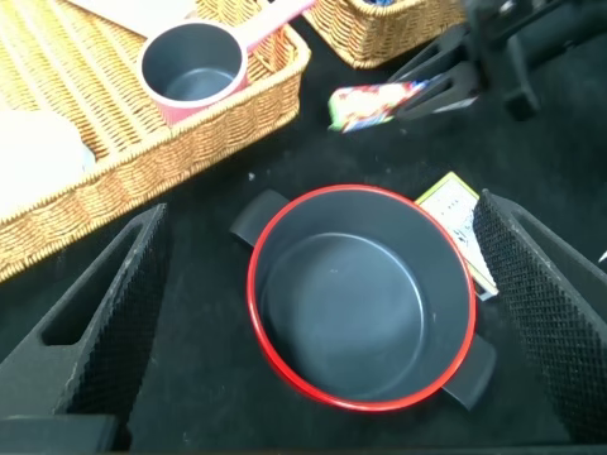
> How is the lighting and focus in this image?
Brightly lit, overexposed at the left, slightly soft focus
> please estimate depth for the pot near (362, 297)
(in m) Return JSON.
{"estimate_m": 0.322}
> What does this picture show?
A robot's wrist view of a dark pot with a red rim on a black surface, with wicker baskets and another robot gripper nearby.
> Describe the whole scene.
A dark, two-handled pot with a red rim sits empty on a black surface, between the dark gripper fingers at the edges of the view. At the upper left, a wicker basket holds a small pink pan with a dark inside and some white items, and part of another basket is at the top. At the upper right, a second dark gripper is by a colourful packet, and a small yellow and white item lies beside the pot.
